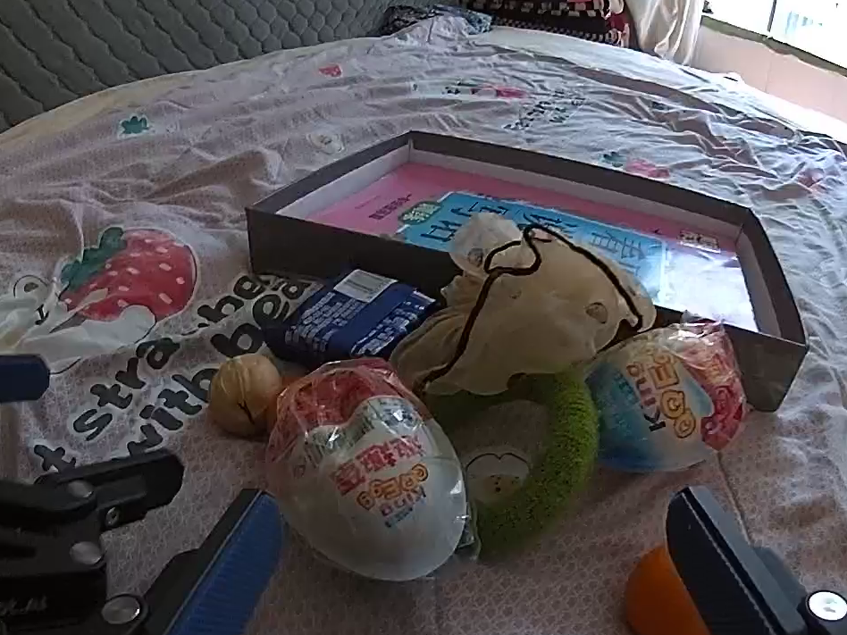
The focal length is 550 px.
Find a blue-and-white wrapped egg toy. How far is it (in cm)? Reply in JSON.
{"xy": [663, 399], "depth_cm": 18.1}
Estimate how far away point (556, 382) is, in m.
0.180
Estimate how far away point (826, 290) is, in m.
0.370
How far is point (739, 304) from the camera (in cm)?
31.7
